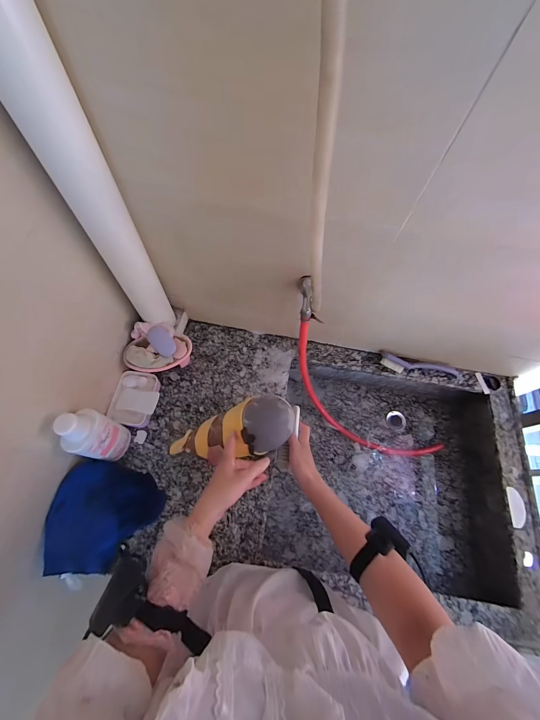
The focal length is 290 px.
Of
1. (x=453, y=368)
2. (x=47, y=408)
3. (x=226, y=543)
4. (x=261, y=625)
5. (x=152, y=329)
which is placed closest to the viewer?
(x=261, y=625)

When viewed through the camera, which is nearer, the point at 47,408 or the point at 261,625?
the point at 261,625

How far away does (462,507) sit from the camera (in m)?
0.811

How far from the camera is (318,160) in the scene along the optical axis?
28.6 cm

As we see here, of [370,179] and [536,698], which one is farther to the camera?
[370,179]

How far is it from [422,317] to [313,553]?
0.644 meters

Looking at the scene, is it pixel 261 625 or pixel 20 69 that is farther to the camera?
pixel 261 625

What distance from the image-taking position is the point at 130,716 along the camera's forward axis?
0.288m

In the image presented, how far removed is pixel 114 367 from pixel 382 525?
64.5 centimetres

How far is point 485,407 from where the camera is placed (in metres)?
0.799

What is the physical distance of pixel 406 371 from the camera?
31.50 inches

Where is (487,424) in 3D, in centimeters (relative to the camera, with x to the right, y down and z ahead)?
(59.1, 17.5, 79.4)

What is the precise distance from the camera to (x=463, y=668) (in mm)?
269

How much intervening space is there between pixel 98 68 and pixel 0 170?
6.59 inches

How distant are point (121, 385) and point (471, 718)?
739 millimetres

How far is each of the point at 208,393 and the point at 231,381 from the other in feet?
0.214

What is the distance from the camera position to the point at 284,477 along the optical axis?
0.804 metres

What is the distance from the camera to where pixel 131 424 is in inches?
26.93

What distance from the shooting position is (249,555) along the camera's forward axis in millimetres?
603

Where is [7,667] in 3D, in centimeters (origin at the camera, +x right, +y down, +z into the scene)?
(-40.7, 47.7, 45.4)

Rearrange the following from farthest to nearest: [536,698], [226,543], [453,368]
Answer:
[453,368], [226,543], [536,698]

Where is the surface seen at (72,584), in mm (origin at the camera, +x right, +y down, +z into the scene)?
(-377, 428, 557)

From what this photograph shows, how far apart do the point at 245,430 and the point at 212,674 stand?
32.8cm
